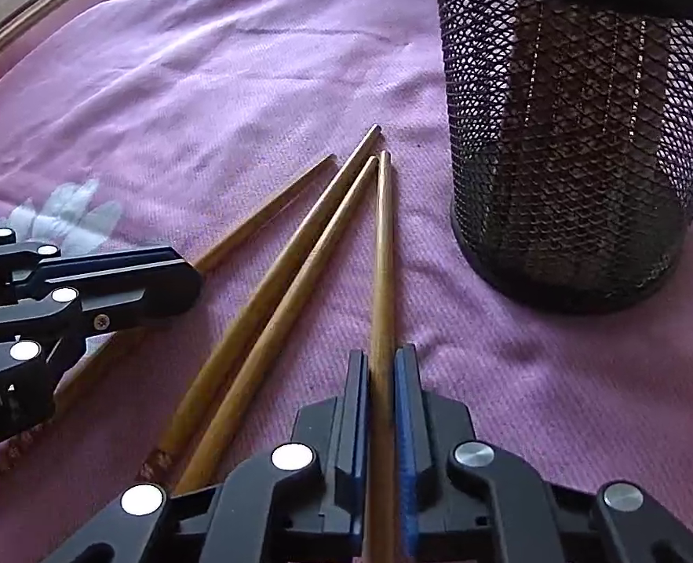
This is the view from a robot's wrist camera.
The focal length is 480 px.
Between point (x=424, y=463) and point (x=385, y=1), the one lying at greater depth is point (x=385, y=1).
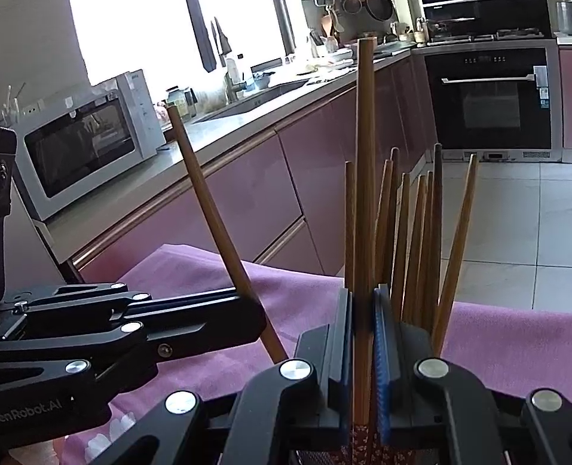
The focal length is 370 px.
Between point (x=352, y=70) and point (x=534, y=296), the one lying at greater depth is point (x=352, y=70).
